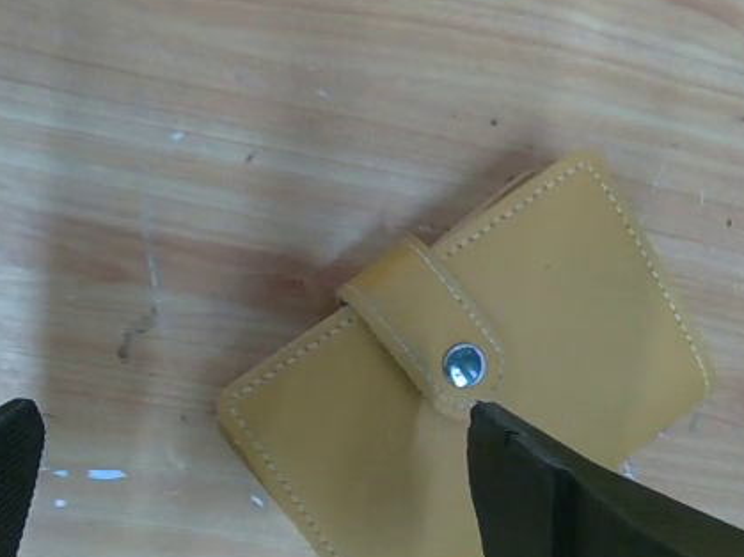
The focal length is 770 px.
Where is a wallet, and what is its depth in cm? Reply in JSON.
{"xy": [524, 314], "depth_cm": 17.3}
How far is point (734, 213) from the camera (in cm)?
19.9
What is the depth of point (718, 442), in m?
0.209
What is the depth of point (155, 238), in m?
0.179
